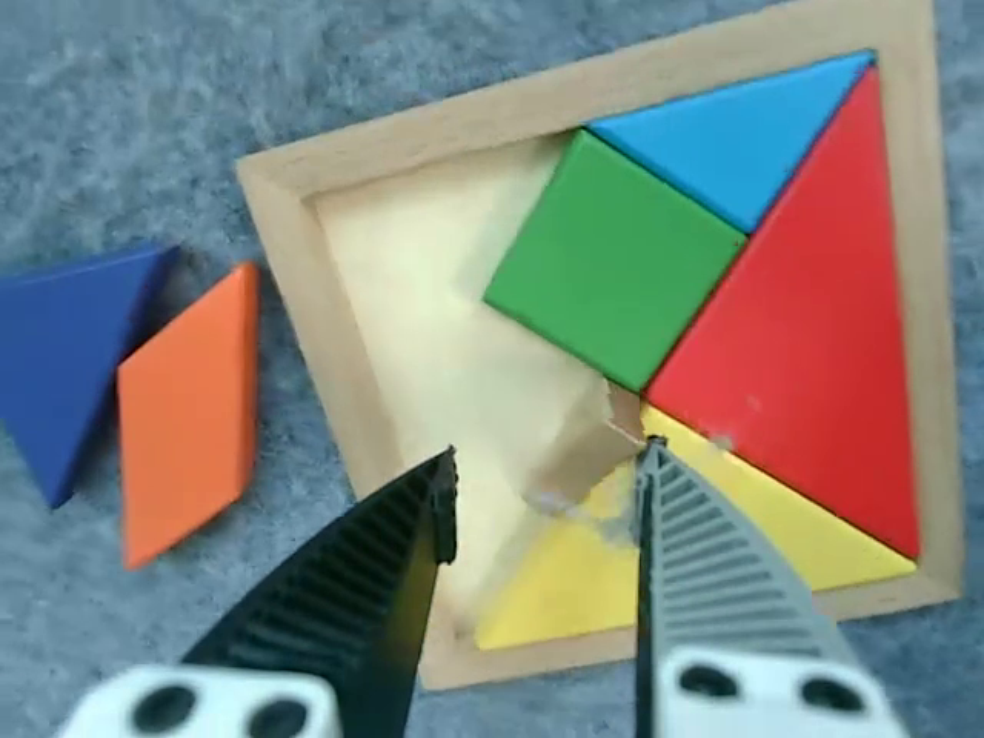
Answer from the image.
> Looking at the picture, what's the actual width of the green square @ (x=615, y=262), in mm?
Approx. 35mm.
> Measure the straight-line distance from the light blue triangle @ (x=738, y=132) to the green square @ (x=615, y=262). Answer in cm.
Approx. 3cm.
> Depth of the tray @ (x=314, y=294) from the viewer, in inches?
Approx. 5in.
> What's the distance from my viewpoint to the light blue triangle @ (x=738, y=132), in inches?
Approx. 5in.
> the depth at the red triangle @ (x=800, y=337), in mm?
Approx. 127mm.
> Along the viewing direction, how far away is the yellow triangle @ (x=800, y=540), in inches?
Approx. 5in.
